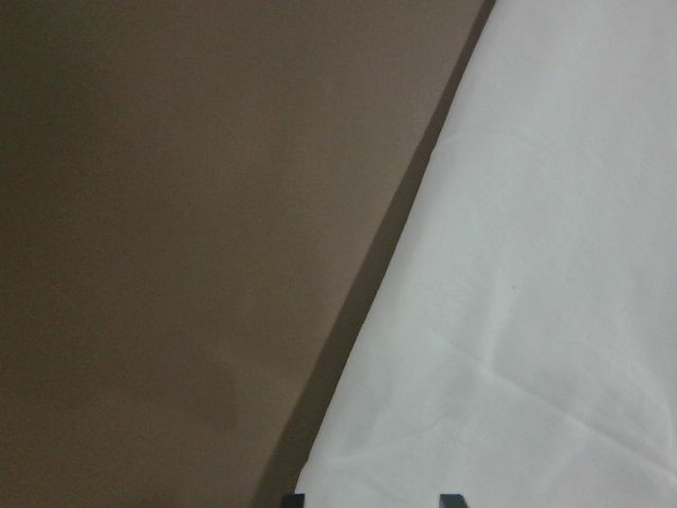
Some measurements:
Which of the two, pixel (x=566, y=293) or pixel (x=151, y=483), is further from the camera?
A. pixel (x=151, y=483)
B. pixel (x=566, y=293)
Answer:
B
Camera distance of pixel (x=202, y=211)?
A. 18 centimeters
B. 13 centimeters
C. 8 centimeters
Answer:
A
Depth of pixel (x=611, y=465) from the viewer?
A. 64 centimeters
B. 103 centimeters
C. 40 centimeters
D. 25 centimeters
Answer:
D
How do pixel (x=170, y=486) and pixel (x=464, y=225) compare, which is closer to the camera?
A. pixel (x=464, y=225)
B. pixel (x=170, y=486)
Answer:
B
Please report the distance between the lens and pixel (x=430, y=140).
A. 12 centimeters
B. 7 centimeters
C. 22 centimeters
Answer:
C
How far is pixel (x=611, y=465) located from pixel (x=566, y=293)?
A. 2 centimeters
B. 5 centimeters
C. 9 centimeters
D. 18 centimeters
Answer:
C
